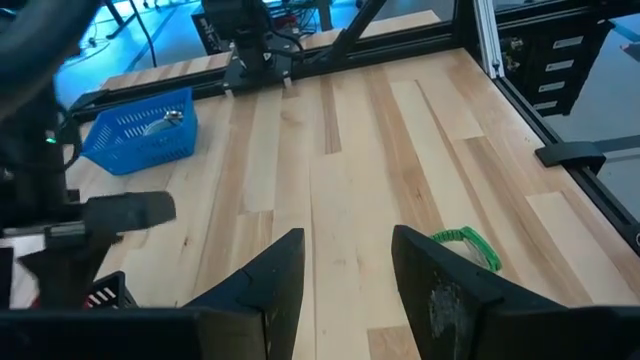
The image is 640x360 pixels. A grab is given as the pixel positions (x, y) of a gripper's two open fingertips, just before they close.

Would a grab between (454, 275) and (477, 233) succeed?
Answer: Yes

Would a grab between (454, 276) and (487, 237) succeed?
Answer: Yes

